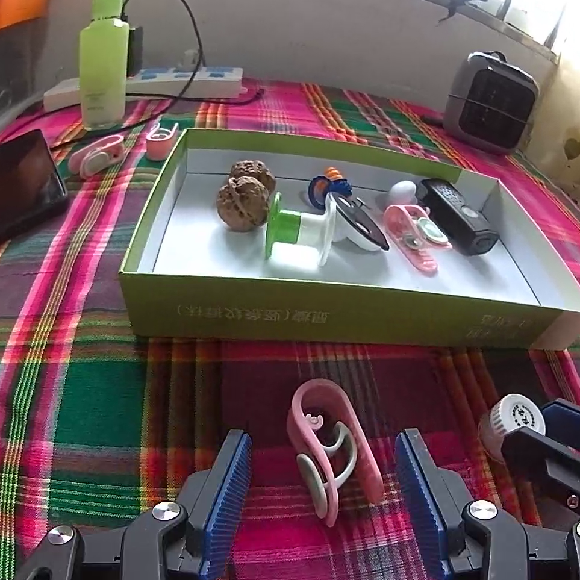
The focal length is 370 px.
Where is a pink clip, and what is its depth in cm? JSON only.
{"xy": [321, 396], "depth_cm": 13.2}
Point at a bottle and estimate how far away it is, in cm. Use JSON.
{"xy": [110, 112], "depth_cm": 25.9}
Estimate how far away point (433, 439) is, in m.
0.147
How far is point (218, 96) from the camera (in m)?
0.347
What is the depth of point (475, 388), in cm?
16.8
